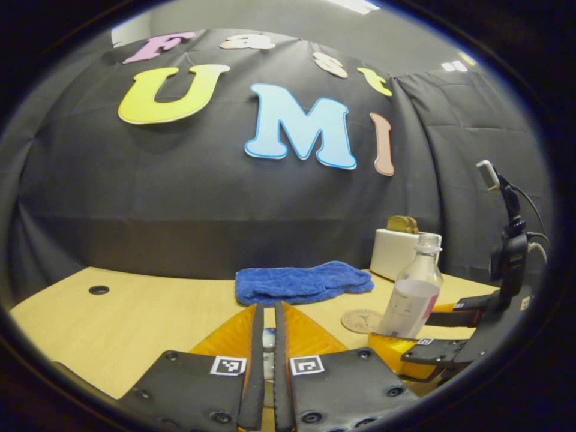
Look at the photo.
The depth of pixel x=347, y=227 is 65.5 cm.
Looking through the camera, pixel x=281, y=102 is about 55.7 cm away.
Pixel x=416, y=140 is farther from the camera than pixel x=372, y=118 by 11.3 cm.
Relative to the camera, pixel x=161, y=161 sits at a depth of 44.2 cm.
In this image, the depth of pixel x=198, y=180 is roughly 48.6 cm.
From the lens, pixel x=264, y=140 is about 54.3 cm away.
